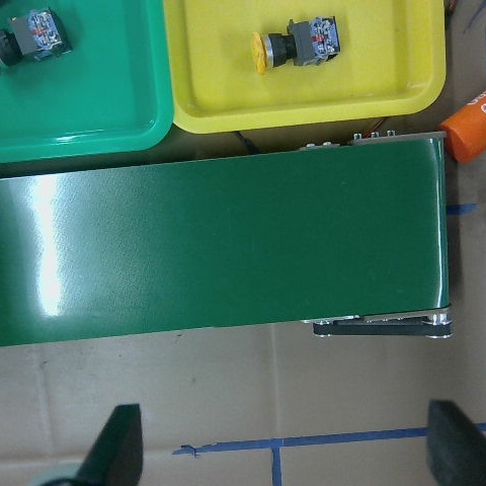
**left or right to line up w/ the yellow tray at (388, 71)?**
Right, as far as I can tell.

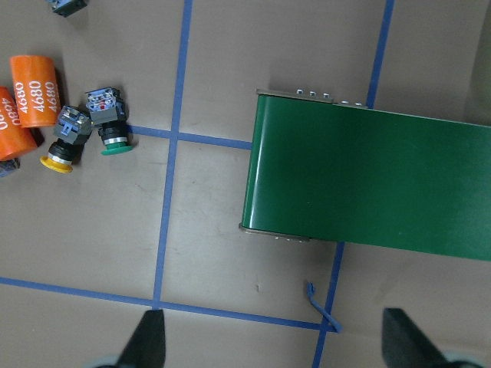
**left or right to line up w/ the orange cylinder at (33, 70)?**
Left, as far as I can tell.

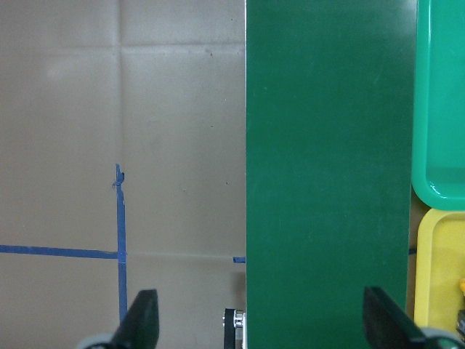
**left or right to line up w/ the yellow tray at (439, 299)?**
Right, as far as I can tell.

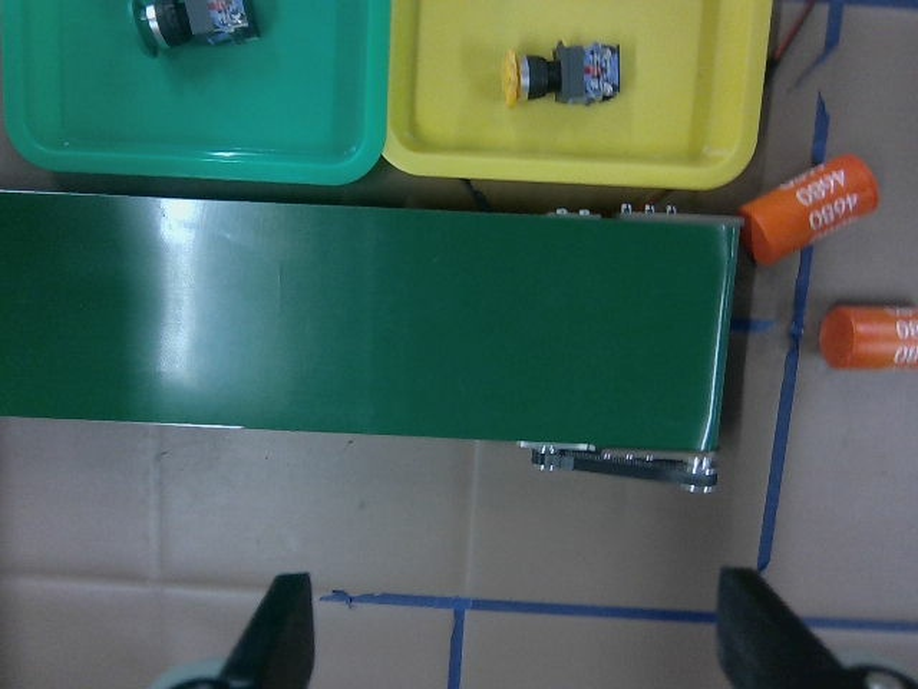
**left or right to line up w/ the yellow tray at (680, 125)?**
Right, as far as I can tell.

